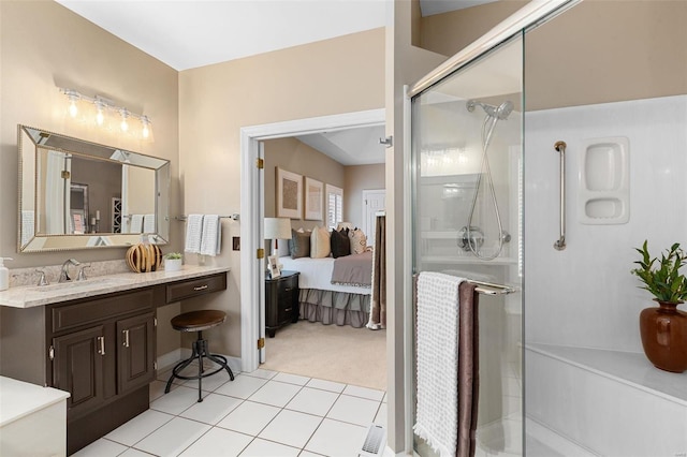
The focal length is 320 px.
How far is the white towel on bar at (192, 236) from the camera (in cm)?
289.3
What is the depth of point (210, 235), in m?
2.851
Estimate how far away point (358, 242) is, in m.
4.910
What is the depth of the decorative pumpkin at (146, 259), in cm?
258.2
